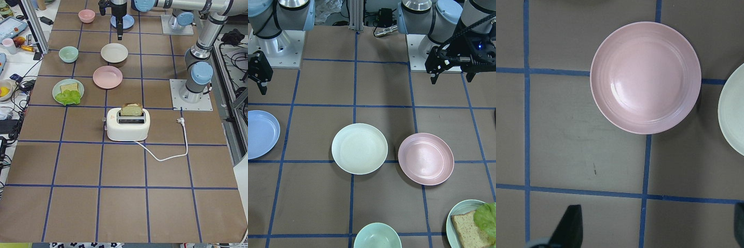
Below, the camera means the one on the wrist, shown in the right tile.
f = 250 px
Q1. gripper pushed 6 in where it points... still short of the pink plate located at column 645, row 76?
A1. yep

